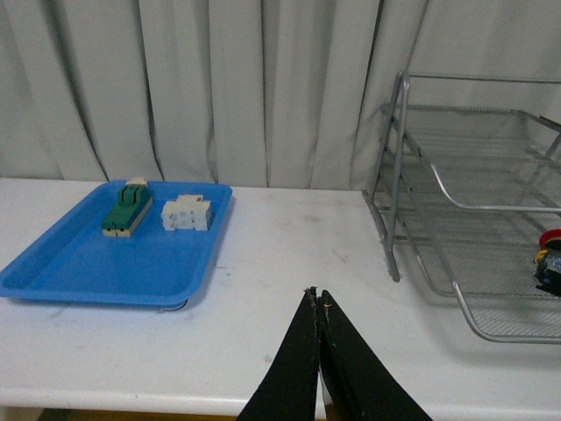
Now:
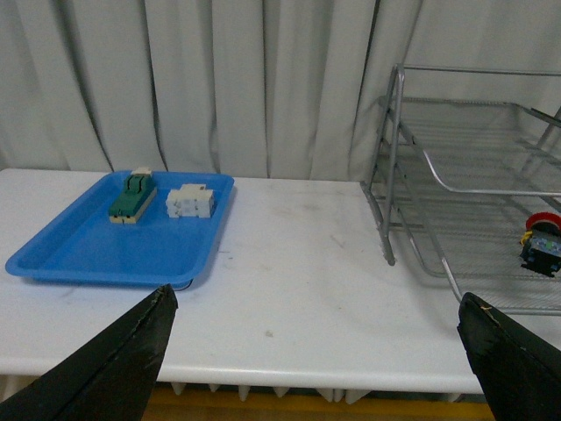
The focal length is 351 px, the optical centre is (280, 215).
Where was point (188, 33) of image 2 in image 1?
[184, 40]
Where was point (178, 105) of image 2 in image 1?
[174, 113]
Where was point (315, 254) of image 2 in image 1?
[316, 270]
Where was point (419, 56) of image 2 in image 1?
[423, 63]
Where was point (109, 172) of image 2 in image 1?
[103, 182]
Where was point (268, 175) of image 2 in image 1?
[268, 185]
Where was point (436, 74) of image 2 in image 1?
[442, 81]
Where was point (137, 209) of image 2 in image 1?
[131, 221]
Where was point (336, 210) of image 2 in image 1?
[337, 221]
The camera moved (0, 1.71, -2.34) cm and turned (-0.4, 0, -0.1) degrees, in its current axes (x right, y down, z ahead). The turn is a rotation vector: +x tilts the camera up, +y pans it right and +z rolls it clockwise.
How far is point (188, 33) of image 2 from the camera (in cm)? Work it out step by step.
Same point in image 1: (184, 40)
Lens distortion: small
With the camera's turn undone = (184, 40) rotated by (0.4, 0, 0.1) degrees = (184, 37)
Disparity in x = 184 − 188 = -4 px, too small to triangulate
Estimated depth ≈ 60.0 cm
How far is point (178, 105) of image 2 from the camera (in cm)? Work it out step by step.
Same point in image 1: (174, 113)
Lens distortion: small
With the camera's turn undone = (174, 113) rotated by (0.4, 0, 0.1) degrees = (174, 110)
Disparity in y = 110 − 105 = 5 px, too small to triangulate
Estimated depth ≈ 67.6 cm
